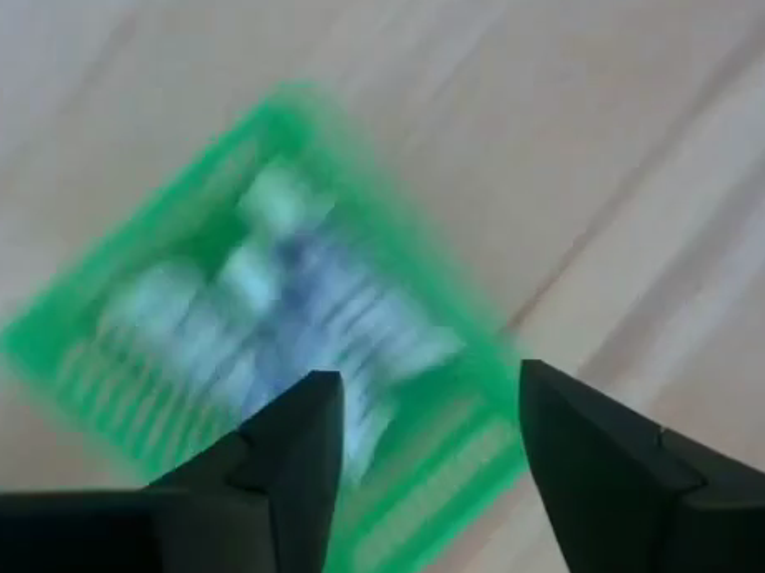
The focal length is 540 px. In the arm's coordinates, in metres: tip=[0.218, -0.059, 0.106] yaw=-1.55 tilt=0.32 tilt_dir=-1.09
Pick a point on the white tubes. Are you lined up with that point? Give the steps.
White tubes: pixel (267, 315)
Spot straight below the gripper: (329, 281)
Error right in the image ≈ -0.023 m
Error up in the image ≈ -0.012 m
Image right, in the arm's axes = (cos(yaw), sin(yaw)) = (cos(-1.55), sin(-1.55)) = (0.021, -1.000)
Image up, in the arm's axes = (-sin(yaw), cos(yaw)) = (1.000, 0.021)
Move = error right × image right + error up × image up = -0.023 × (0.021, -1.000) + (-0.012) × (1.000, 0.021) = (-0.012, 0.023) m
Target = tip + move = (0.218, -0.059) + (-0.012, 0.023) = (0.206, -0.036) m
Distance to move = √((-0.012)² + 0.023²) = 0.026 m
Lined up (within 0.02 m)? 0.026 ≥ 0.02, so no
